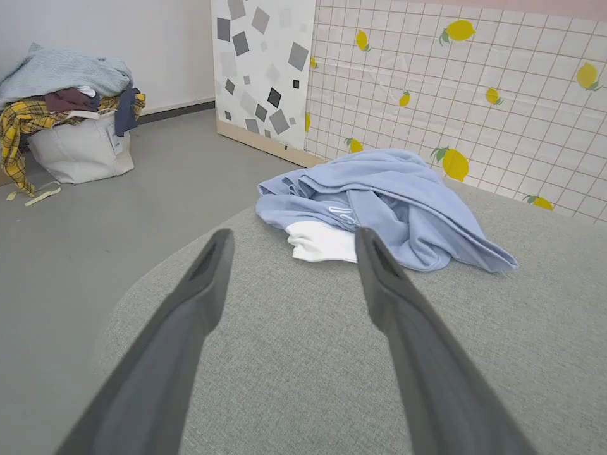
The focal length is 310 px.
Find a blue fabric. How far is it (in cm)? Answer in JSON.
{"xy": [375, 190], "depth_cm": 32.4}
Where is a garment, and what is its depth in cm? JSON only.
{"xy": [66, 100], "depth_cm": 96.6}
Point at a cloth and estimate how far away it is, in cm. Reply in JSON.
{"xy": [52, 70], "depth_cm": 96.2}
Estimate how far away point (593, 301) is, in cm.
27.4
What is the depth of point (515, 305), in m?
0.270
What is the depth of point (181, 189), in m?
1.164
